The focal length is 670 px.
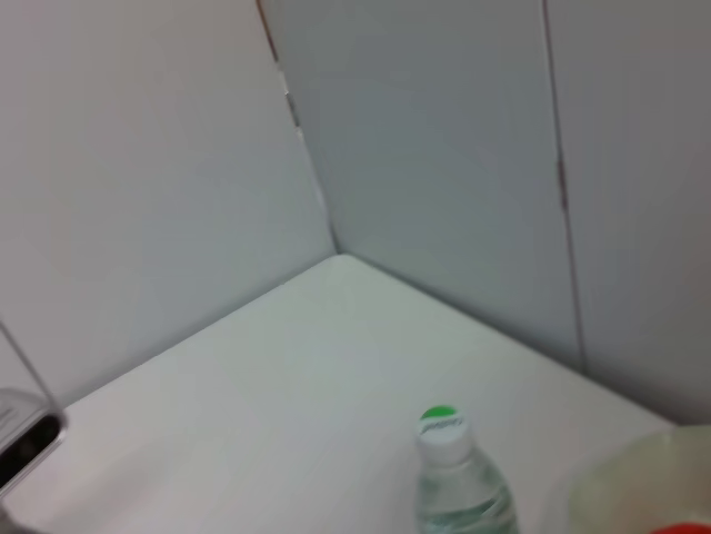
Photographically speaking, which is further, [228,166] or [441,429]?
[228,166]

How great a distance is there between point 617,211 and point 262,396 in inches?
15.63

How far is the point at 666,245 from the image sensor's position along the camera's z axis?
0.49m

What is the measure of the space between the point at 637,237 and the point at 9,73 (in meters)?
0.59

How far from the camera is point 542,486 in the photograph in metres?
0.53

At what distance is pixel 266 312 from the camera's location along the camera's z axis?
0.84 meters

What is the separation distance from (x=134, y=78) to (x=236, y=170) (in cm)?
15.5

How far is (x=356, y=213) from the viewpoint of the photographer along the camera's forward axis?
84.8 centimetres

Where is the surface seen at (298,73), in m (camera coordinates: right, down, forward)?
(-0.075, -0.225, 0.782)

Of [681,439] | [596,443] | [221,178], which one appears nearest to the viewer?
[681,439]

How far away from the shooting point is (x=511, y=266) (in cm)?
65.3

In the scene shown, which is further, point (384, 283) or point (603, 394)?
point (384, 283)

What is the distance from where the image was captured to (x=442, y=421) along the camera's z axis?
37.0 centimetres

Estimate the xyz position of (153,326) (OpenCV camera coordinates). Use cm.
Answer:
(-25.4, 7.1, 82.2)

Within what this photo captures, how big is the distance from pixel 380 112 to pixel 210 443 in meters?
0.37

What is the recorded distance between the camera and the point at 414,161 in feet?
2.26

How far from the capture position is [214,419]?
694 mm

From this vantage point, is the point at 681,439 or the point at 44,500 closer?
the point at 681,439

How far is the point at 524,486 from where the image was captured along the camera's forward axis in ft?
1.75

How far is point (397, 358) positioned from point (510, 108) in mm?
287

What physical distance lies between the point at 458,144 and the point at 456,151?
0.034 feet

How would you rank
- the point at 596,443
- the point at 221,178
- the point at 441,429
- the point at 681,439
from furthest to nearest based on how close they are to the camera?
1. the point at 221,178
2. the point at 596,443
3. the point at 681,439
4. the point at 441,429

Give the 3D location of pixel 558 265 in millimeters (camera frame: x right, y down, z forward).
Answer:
(173, -3, 599)
